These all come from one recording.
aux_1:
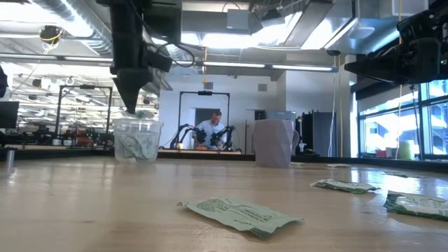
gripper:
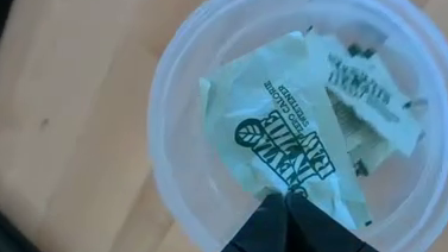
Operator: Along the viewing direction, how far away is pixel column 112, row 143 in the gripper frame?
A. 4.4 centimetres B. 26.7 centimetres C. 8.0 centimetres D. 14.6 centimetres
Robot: B
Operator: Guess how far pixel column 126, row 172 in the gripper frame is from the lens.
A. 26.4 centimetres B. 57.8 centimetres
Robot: A
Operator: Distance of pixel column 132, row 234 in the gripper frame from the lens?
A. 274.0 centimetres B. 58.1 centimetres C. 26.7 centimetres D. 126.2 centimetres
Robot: C
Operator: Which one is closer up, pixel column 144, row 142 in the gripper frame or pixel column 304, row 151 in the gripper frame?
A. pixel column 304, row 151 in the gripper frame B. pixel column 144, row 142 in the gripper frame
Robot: A
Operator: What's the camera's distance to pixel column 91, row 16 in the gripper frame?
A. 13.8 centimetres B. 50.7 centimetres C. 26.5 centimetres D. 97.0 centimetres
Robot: C
